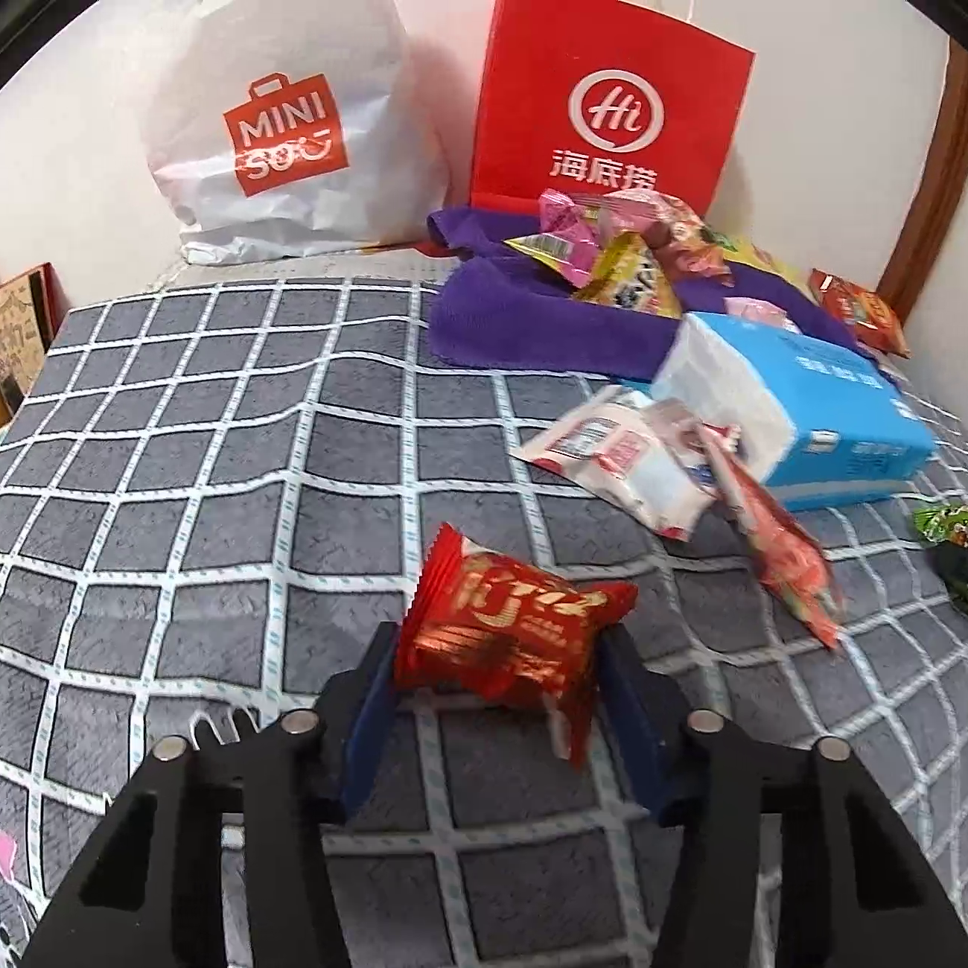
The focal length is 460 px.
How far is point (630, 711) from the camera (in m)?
0.081
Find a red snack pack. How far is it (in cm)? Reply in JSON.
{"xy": [498, 626], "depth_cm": 10.0}
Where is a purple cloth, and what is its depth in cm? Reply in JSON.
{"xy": [502, 310], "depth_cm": 19.9}
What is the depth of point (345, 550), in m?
0.139
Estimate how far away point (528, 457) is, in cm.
17.8
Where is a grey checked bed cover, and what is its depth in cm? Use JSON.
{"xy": [225, 479], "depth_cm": 14.9}
